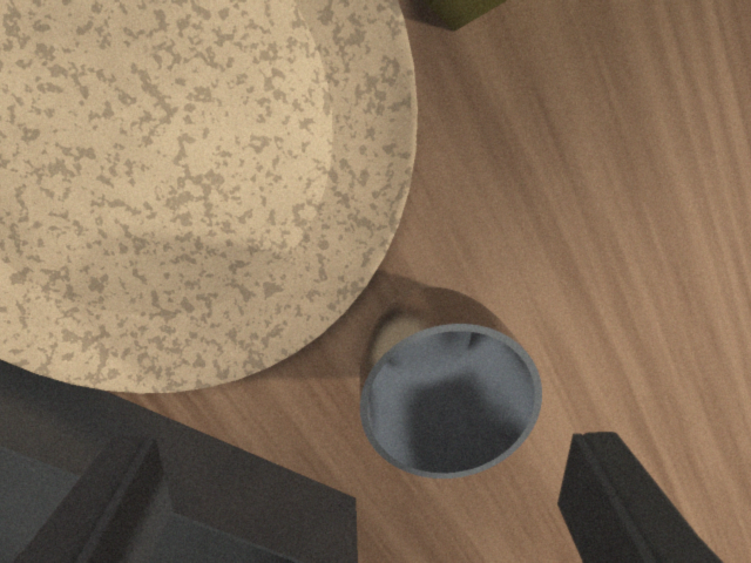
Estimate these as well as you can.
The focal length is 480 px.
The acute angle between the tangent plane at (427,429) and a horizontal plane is 84°.
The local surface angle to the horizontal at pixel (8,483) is 0°.
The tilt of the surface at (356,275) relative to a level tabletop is 26°.
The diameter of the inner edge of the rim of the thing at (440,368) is 5.5 centimetres.
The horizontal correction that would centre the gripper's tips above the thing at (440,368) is 3.8 centimetres.
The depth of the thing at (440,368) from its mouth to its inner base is 5.1 centimetres.
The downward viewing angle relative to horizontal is 69°.
